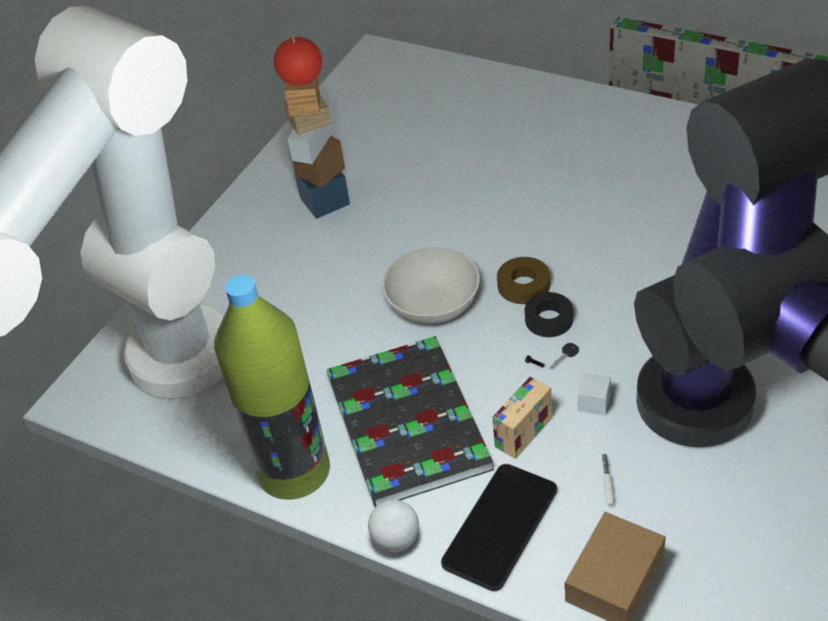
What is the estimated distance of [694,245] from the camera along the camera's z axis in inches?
47.20

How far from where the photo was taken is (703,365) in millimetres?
1325

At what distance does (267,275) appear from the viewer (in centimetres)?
166.1

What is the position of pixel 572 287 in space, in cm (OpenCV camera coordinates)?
(21.0, -3.0, 158.6)

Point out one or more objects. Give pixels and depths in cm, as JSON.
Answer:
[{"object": "phone", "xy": [499, 527], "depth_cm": 133.2}, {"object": "ball", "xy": [393, 525], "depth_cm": 129.6}]

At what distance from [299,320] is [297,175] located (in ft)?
0.786

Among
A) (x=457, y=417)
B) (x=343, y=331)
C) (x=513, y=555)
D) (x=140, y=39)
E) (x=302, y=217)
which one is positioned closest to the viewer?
(x=140, y=39)

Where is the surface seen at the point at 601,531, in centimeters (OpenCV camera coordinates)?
(20.0, 23.5, 127.8)

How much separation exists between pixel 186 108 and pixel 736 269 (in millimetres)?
2702

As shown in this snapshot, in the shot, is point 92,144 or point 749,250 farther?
point 92,144

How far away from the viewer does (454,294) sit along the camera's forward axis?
5.224 ft

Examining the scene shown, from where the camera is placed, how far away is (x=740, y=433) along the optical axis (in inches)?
54.75

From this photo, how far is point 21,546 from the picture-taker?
2491 mm

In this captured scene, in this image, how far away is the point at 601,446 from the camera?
140.4cm

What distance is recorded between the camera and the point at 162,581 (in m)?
2.397

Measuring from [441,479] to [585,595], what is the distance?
0.741 feet

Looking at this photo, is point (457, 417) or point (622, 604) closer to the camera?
point (622, 604)

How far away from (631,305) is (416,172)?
410 mm
